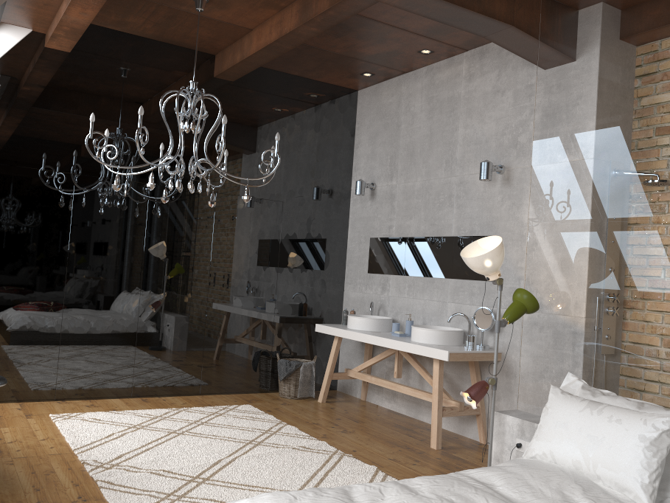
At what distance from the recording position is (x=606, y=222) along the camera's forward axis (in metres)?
3.76

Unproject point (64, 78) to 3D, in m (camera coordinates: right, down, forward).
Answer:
(-2.38, -1.52, 5.75)

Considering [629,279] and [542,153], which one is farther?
[542,153]

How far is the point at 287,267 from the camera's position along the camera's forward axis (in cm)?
692

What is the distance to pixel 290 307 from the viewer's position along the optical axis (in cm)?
694

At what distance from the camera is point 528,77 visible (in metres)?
5.20

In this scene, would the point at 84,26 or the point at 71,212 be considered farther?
the point at 71,212

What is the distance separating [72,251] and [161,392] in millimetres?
1565

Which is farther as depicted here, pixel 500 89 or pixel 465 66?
pixel 465 66

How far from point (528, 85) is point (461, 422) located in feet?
9.30

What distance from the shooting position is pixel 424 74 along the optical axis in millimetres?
6359

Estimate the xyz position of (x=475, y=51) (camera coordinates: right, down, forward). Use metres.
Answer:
(1.25, -1.76, 5.75)

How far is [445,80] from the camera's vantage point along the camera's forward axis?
608 cm

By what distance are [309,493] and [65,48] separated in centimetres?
467

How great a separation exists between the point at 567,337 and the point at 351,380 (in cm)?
342

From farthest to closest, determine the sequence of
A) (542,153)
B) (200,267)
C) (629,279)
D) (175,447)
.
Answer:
(200,267), (175,447), (542,153), (629,279)

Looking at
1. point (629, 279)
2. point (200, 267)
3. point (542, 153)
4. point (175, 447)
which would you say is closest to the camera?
point (629, 279)

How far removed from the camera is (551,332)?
13.3 ft

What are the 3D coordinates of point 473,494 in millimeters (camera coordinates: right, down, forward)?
(579, 1014, 2736)

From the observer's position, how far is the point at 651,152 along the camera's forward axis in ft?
11.7

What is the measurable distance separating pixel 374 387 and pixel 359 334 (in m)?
0.96

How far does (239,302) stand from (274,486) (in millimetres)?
2962

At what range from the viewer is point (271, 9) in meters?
5.23
